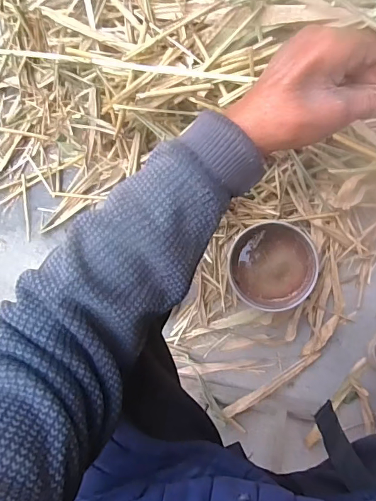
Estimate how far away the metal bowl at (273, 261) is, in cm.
76.9
